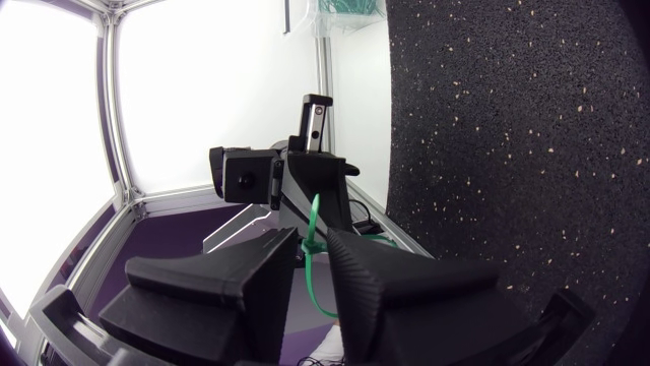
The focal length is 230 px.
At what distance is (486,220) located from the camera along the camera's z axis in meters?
0.240

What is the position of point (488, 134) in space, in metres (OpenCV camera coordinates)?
(0.215, -0.046, 0.226)

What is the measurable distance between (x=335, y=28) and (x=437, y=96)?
1.046 ft

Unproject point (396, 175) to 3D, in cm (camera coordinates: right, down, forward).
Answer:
(16.4, 0.8, 44.7)

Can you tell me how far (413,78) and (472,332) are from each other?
1.279ft

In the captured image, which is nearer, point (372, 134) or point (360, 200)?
point (372, 134)

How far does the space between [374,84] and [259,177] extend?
1.290 feet

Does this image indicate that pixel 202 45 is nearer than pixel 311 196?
No

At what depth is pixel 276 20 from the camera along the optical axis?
0.645m

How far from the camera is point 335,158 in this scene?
0.182 meters

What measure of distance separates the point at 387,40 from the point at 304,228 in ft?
1.385

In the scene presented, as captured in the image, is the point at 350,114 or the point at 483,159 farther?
the point at 350,114

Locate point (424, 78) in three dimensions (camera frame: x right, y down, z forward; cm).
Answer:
(17.4, -14.8, 32.0)

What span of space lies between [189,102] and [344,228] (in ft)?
2.362

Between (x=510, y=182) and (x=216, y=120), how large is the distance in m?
0.768

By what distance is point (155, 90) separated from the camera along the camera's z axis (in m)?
0.600

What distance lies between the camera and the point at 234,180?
0.199 meters

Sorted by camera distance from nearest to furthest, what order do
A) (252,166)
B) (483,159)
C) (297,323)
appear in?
(252,166)
(483,159)
(297,323)

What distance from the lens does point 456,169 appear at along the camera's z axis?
0.291 meters

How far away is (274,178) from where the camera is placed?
0.649 ft

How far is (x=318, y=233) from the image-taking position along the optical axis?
133mm

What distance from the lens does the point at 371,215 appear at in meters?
0.530

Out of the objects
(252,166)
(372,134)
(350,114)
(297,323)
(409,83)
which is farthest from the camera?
(297,323)
